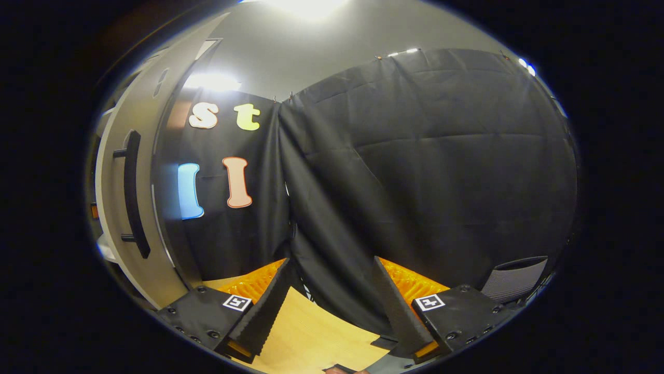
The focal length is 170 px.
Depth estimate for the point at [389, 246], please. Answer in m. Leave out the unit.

0.606

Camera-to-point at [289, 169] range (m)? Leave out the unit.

0.918

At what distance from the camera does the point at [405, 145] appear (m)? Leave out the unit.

0.554

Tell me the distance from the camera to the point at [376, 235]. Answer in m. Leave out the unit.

0.638

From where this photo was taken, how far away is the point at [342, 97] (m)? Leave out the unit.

0.728

